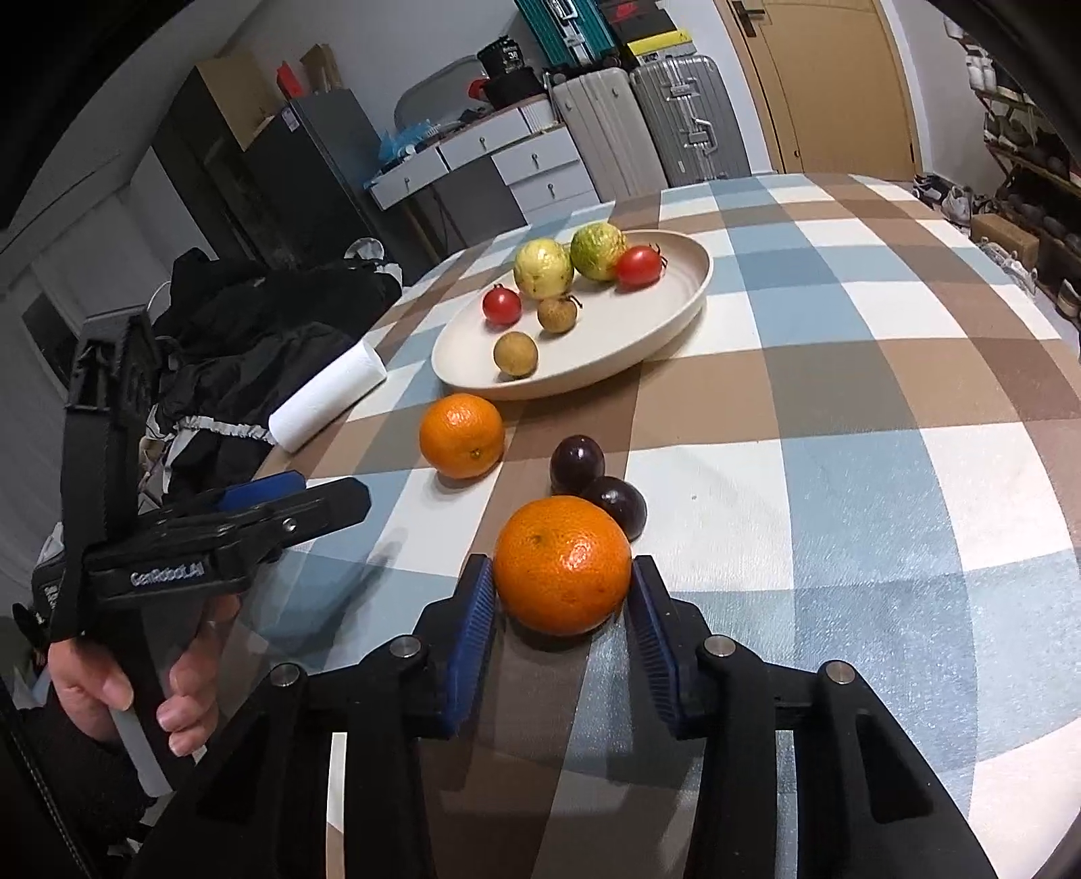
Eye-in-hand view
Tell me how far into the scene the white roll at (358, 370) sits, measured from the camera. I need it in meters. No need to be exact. Close to 0.33 meters.
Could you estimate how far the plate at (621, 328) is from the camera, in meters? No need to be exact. About 0.24 meters from the camera.
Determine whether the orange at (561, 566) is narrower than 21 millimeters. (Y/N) N
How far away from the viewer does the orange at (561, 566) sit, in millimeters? The orange at (561, 566) sits about 109 millimeters away.
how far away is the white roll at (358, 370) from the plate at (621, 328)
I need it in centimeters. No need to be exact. That's roughly 23 centimeters.
